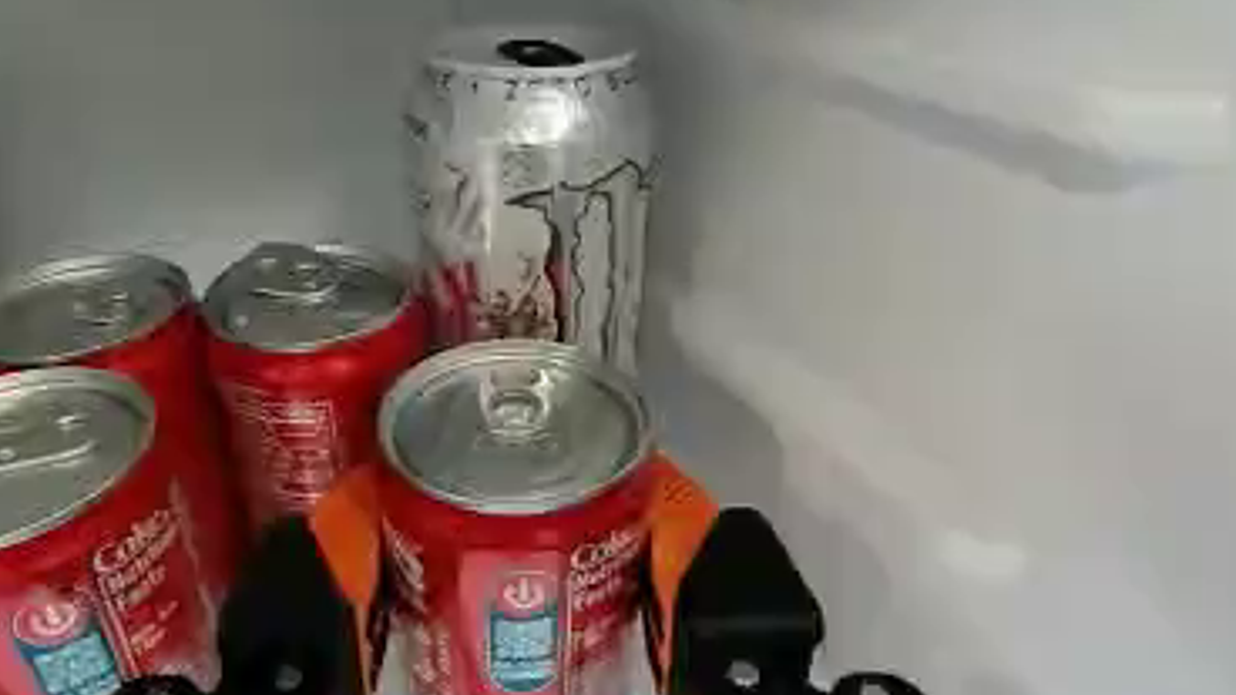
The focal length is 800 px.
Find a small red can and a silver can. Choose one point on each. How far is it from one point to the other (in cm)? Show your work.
Small red can: at (317, 323), depth ≈ 19.1 cm
Silver can: at (532, 129), depth ≈ 18.4 cm
Difference in the image plane ≈ 6.7 cm
Depth difference = 19.1 - 18.4 = 0.7 cm
Distance = sqrt(difference in the image plane^2 + depth difference^2) = sqrt(6.7^2 + 0.7^2) = 6.7 cm
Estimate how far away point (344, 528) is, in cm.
15.5
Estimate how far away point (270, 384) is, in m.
0.184
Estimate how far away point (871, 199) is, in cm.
16.2
